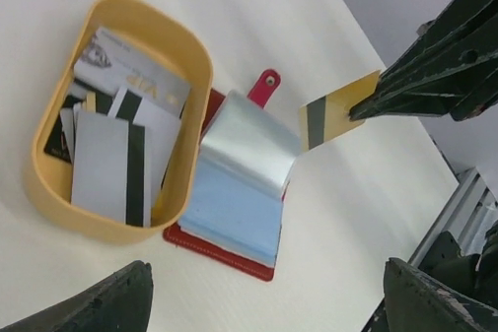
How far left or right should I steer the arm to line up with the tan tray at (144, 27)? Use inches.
Around 4.0 in left.
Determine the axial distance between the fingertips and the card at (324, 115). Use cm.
15.3 cm.
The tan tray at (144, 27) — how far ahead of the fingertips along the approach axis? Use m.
0.263 m along the approach axis.
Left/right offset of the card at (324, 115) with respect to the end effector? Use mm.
It's 38 mm right.
